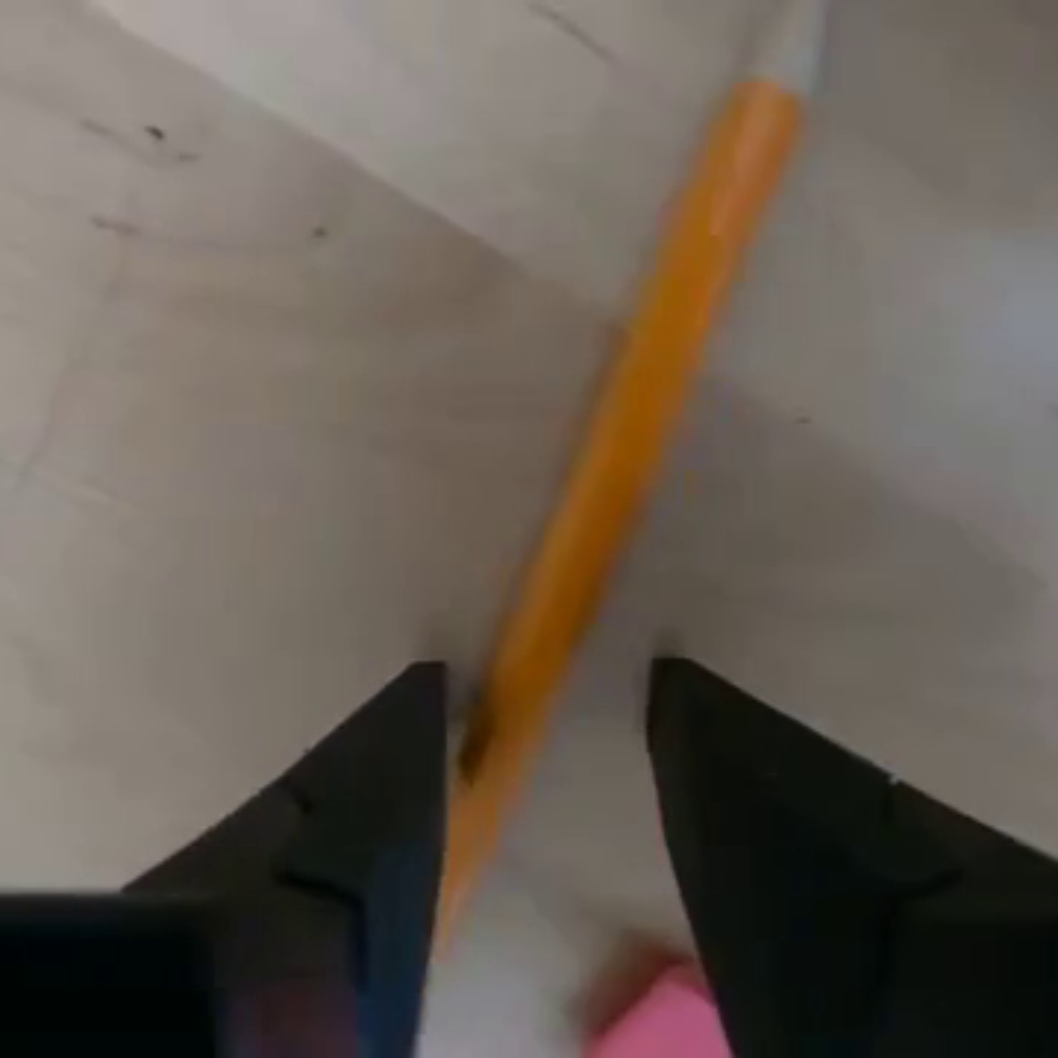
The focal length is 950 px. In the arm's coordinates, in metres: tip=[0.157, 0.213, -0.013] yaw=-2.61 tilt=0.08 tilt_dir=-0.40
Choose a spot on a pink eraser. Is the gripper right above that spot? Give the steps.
Pink eraser: pixel (662, 1018)
Going straight down, the gripper lands at: (544, 693)
Error right in the image ≈ 0.015 m
Error up in the image ≈ -0.043 m
Image right, in the arm's axes = (cos(yaw), sin(yaw)) = (cos(-2.61), sin(-2.61)) = (-0.862, -0.507)
Image up, in the arm's axes = (-sin(yaw), cos(yaw)) = (0.507, -0.862)
Move = error right * image right + error up * image up = 0.015 * (-0.862, -0.507) + (-0.043) * (0.507, -0.862) = (-0.035, 0.029) m
New position = tip + move = (0.157, 0.213) + (-0.035, 0.029) = (0.122, 0.242) m
Length of the move = sqrt((-0.035)^2 + 0.029^2) = 0.045 m
Lined up (within 0.02 m)? 0.045 >= 0.02, so no
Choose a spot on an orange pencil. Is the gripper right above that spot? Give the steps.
Orange pencil: pixel (721, 204)
Going straight down, the gripper lands at: (544, 693)
Error right in the image ≈ 0.016 m
Error up in the image ≈ 0.053 m
Image right, in the arm's axes = (cos(yaw), sin(yaw)) = (cos(-2.61), sin(-2.61)) = (-0.862, -0.507)
Image up, in the arm's axes = (-sin(yaw), cos(yaw)) = (0.507, -0.862)
Move = error right * image right + error up * image up = 0.016 * (-0.862, -0.507) + 0.053 * (0.507, -0.862) = (0.013, -0.054) m
New position = tip + move = (0.157, 0.213) + (0.013, -0.054) = (0.170, 0.159) m
Length of the move = sqrt(0.013^2 + (-0.054)^2) = 0.056 m
Lined up (within 0.02 m)? 0.056 >= 0.02, so no
